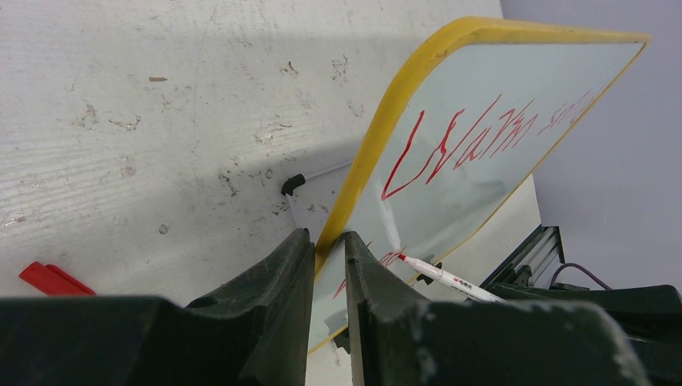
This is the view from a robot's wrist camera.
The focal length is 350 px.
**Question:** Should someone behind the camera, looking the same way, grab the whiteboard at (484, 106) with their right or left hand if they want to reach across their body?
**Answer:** left

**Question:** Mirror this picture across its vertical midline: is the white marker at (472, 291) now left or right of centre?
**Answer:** left

